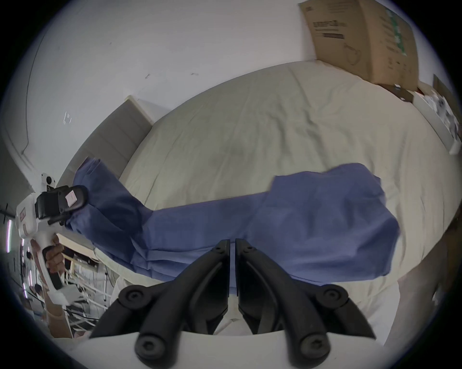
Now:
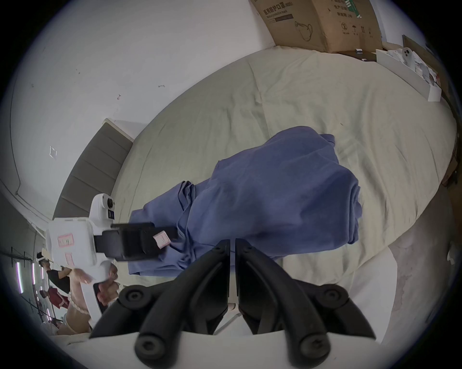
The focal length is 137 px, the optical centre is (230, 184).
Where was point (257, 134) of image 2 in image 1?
[314, 157]
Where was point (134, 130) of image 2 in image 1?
[156, 113]
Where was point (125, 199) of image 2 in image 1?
[141, 186]
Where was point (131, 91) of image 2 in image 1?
[161, 73]
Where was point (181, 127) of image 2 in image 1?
[218, 123]
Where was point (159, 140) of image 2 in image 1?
[188, 130]
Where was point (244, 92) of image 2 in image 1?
[293, 104]
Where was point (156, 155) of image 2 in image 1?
[185, 146]
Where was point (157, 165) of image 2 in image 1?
[187, 158]
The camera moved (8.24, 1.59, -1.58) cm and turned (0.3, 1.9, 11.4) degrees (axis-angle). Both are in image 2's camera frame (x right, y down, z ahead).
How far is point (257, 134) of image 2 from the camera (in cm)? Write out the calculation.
In image 1: (314, 157)
Lens distortion: too large to triangulate
Estimated depth ≈ 23.9 cm
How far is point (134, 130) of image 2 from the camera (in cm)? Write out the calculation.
In image 1: (156, 113)
Lens distortion: too large to triangulate
Estimated depth ≈ 101.8 cm
